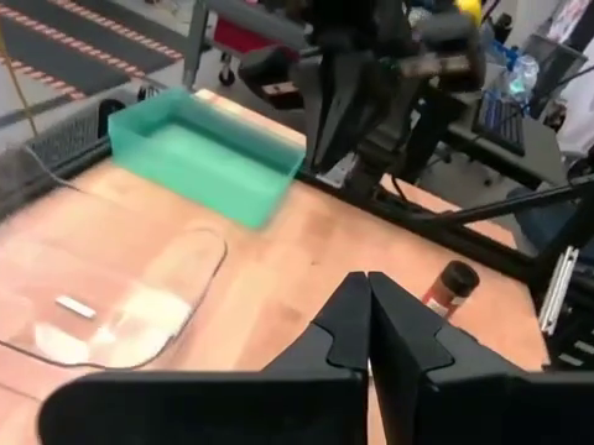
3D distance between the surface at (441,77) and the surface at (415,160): 94.2 centimeters
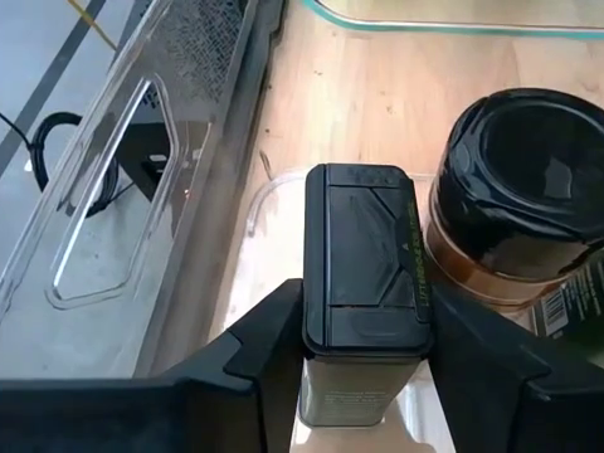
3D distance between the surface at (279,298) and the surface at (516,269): 5.3 centimeters
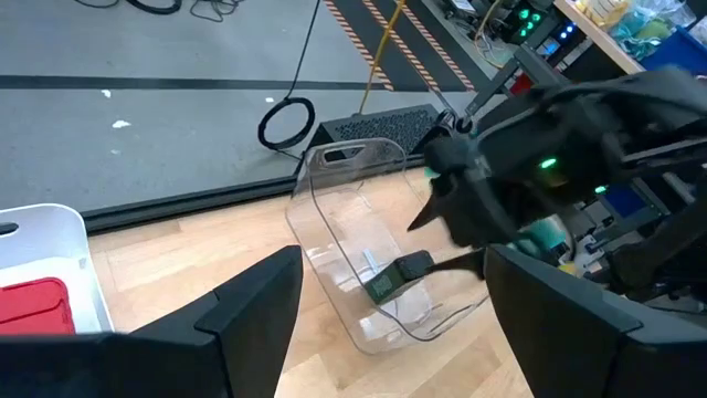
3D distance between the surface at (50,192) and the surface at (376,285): 123.9 centimeters
